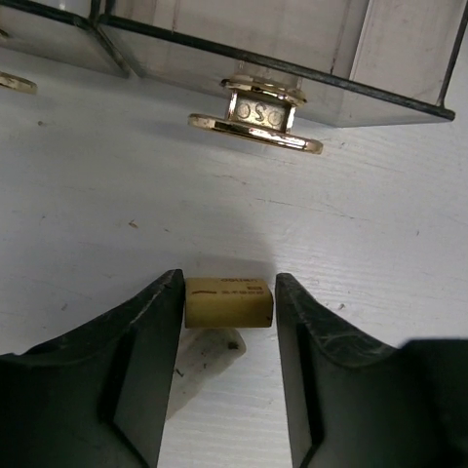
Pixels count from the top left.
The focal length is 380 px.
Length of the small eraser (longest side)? ~0.031 metres
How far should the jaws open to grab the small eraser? ~0.020 metres
